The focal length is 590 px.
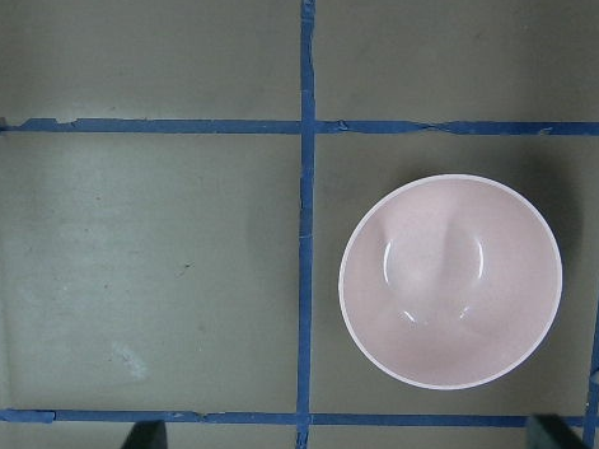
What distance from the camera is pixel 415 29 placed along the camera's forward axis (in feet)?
1.396

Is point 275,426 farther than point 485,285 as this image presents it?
Yes

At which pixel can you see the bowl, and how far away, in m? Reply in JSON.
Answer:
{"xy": [452, 283], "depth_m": 0.459}

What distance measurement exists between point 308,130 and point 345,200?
0.199ft

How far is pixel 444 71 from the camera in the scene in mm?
432

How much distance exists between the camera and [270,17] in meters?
0.425

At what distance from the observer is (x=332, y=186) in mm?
451

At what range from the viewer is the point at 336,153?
1.462ft

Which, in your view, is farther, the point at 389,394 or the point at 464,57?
the point at 389,394

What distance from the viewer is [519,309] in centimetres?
42.8

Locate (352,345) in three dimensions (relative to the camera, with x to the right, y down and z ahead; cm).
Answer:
(4.3, 9.8, 47.8)

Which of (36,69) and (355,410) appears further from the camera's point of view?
(355,410)

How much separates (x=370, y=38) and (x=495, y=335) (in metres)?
0.237

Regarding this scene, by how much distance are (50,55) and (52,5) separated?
1.39 inches

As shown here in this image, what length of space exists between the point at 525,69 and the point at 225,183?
0.239 meters

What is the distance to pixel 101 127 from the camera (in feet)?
1.455

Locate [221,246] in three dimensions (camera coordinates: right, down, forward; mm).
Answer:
(-61, 17, 461)

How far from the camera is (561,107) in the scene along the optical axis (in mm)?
435
